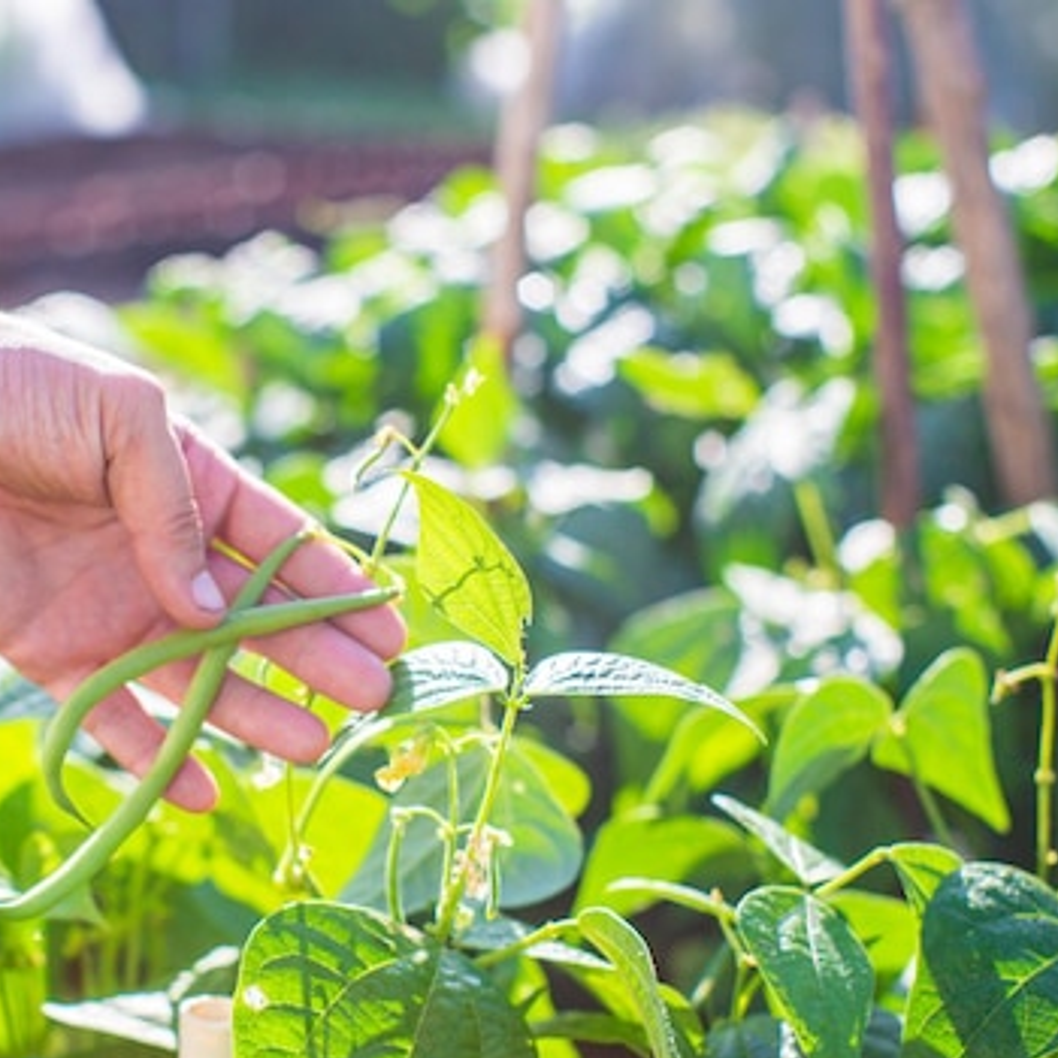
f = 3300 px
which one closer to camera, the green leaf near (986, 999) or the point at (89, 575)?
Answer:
The green leaf near (986, 999), by the look of it.
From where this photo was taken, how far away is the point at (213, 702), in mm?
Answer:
The point at (213, 702) sits about 978 millimeters away.
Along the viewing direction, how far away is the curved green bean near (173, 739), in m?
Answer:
Its depth is about 0.956 meters.
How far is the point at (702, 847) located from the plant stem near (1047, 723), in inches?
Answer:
I get 5.5 inches.
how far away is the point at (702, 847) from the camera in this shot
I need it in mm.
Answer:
The point at (702, 847) sits about 1101 millimeters away.
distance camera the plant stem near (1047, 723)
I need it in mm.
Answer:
That's 1005 millimeters.
